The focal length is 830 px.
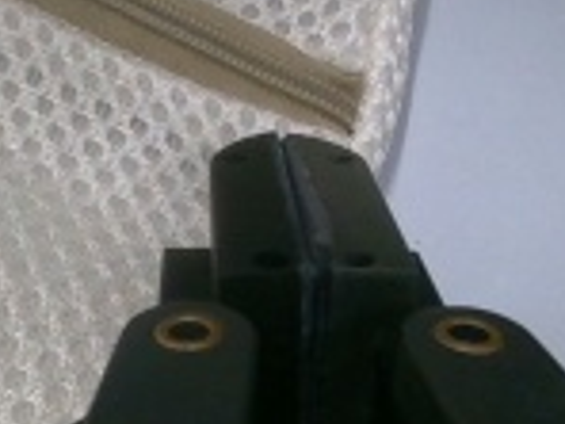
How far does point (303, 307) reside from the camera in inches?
3.02

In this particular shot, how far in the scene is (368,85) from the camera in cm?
12.3

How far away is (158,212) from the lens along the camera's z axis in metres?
0.105

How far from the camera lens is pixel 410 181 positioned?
0.125m

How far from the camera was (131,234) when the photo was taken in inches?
4.11

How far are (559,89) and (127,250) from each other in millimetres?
77

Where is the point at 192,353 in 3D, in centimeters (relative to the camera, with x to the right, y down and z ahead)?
(-0.8, 1.2, 6.9)

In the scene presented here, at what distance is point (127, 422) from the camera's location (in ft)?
0.198

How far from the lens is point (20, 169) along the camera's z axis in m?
0.111

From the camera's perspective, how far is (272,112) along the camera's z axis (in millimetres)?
124

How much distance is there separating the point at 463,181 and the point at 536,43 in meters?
0.032

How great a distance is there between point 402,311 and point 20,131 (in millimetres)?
61

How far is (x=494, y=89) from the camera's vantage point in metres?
0.136

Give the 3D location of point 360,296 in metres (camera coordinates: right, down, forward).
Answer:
(0.007, 0.008, 0.078)

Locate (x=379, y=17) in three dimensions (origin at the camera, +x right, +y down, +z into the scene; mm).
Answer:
(15, -30, 129)
